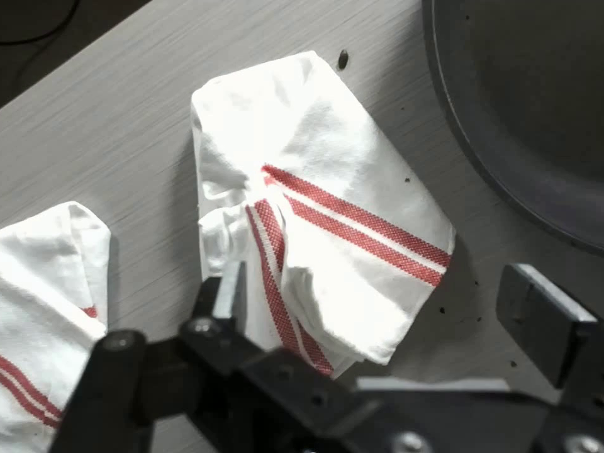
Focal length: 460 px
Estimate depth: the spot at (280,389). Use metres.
approximately 0.086 m

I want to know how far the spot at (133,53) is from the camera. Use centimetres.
approximately 31.5 cm

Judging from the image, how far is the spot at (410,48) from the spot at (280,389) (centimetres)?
approximately 28.0 cm

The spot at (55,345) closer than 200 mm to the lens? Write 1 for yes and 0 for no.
0

